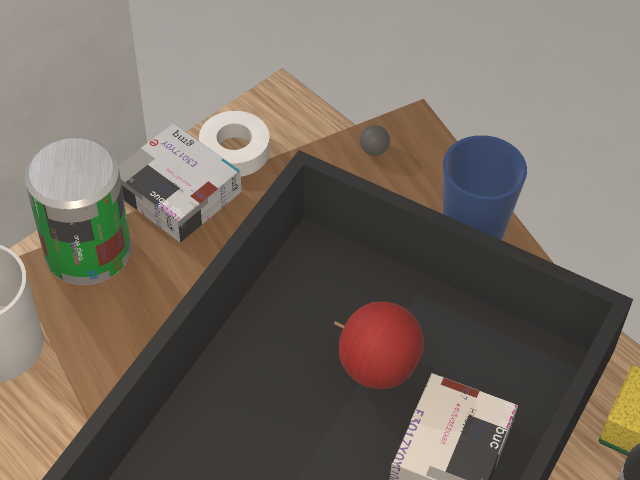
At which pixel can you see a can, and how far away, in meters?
[79,210], 1.014 meters

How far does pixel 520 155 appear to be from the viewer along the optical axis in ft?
3.44

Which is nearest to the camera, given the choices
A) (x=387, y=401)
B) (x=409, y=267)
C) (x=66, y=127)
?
(x=387, y=401)

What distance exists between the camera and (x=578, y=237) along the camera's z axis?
2.14m

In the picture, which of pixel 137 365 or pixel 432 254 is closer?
pixel 137 365

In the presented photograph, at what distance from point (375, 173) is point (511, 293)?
18.8cm

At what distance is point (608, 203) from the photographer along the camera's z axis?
2.19 m

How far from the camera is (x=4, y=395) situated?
3.385 feet

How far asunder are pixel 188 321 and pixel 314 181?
0.18 meters

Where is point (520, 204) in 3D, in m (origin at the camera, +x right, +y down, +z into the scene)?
(0.336, -0.060, 2.182)

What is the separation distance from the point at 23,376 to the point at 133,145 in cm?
62.7

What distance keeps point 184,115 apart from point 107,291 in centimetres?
122.8

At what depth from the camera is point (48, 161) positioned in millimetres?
1034

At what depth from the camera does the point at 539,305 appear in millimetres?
1054

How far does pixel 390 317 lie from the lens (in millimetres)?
997

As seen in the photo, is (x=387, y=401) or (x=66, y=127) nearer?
(x=387, y=401)

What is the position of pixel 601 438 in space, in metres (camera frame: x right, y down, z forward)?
(0.218, 0.154, 1.009)

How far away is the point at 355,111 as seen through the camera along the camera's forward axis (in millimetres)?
2304
